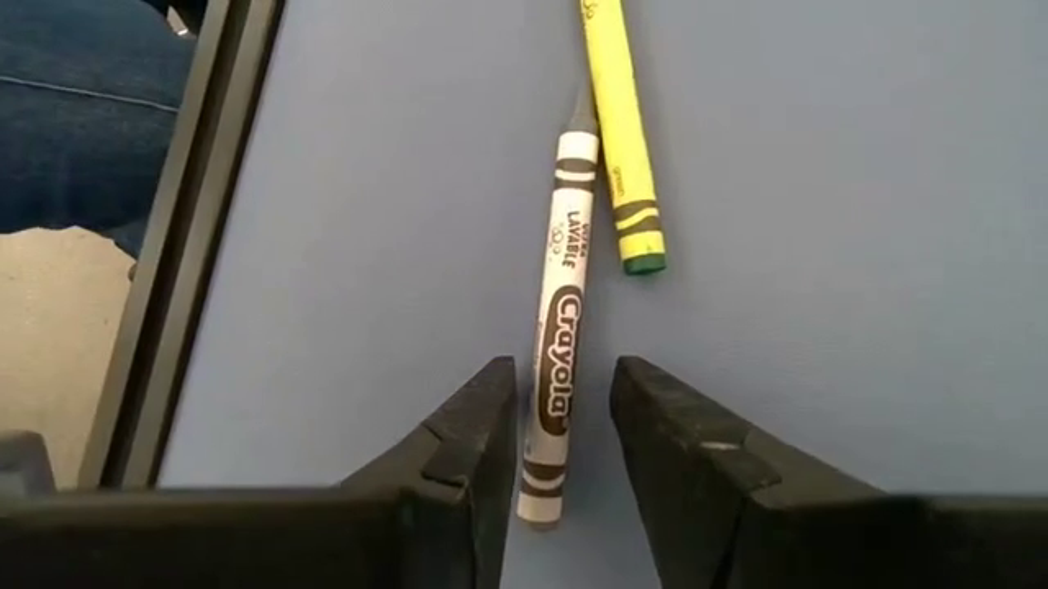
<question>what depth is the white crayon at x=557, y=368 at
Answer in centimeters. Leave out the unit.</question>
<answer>10.0</answer>
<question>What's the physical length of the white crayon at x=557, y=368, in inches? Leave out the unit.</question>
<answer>3.1</answer>
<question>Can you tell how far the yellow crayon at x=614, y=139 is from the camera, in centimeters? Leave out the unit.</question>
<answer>10.3</answer>
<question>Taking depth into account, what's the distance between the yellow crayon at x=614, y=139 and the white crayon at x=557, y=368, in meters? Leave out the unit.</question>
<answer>0.045</answer>
